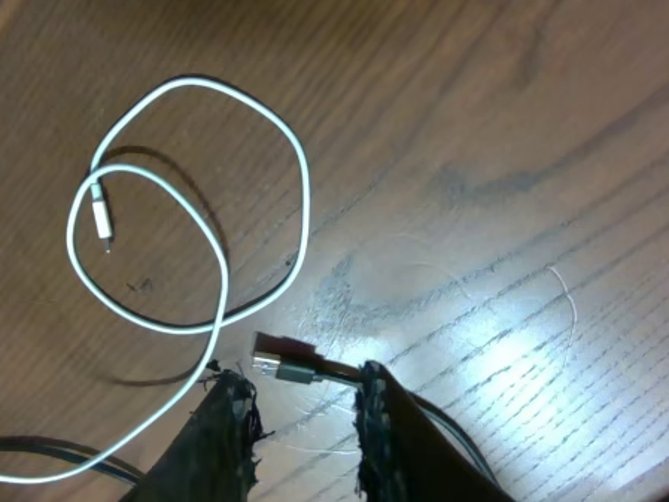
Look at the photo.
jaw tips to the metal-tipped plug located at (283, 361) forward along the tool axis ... 115 mm
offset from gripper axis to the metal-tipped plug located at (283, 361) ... left 4 mm; down 83 mm
